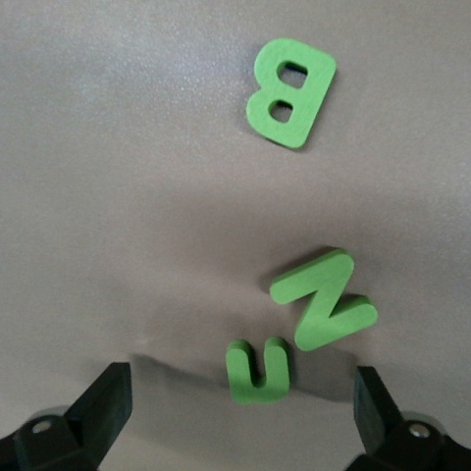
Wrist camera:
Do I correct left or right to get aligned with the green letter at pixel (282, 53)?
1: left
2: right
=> 2
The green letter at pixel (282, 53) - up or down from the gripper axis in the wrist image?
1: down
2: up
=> 2
